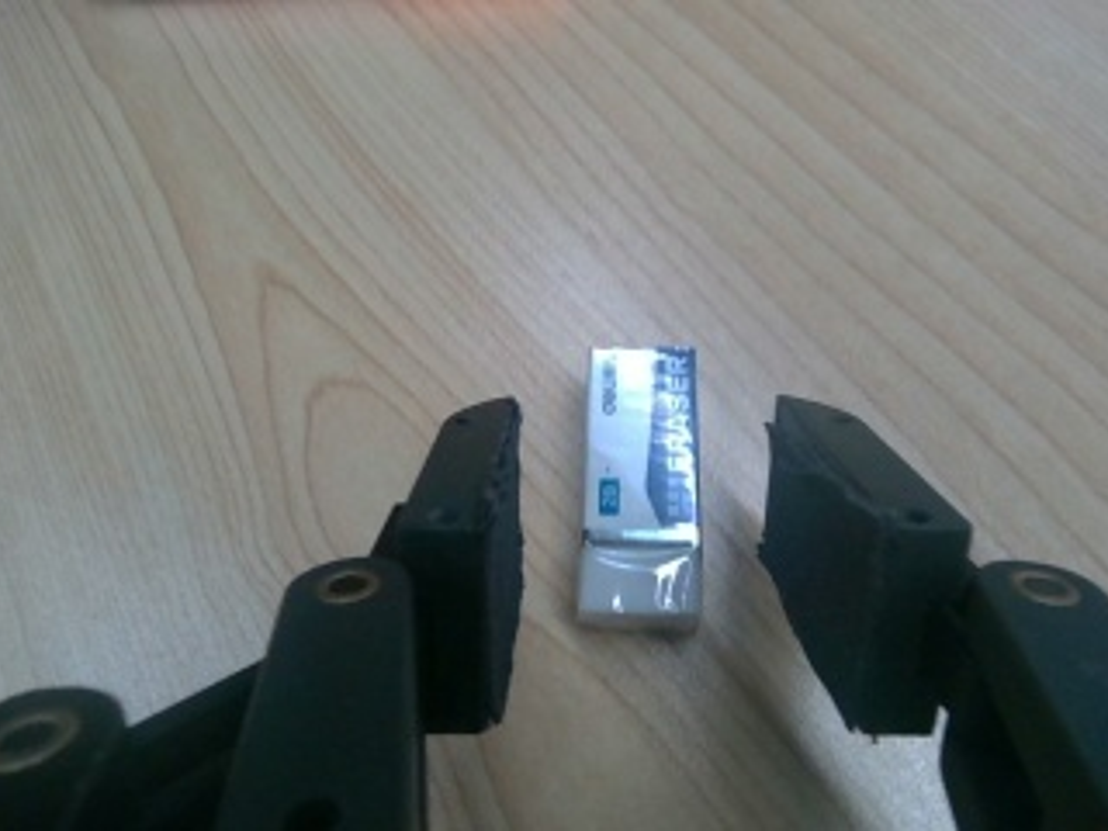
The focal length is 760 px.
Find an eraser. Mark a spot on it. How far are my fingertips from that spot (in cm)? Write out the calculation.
Where the fingertips would meet: at (640, 458), depth ≈ 11.2 cm
Eraser: at (638, 576), depth ≈ 10.6 cm
Ahead = object depth - fingertip depth = 10.6 - 11.2 = -0.6 cm
Right of the fingertips ≈ -0.1 cm
Down from the fingertips ≈ 1.6 cm
Total distance = sqrt(ahead^2 + right^2 + down^2) = sqrt((-0.6)^2 + (-0.1)^2 + 1.6^2) = 1.7 cm
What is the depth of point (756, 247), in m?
0.143
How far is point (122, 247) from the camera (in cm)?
15.5
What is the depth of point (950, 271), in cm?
13.8
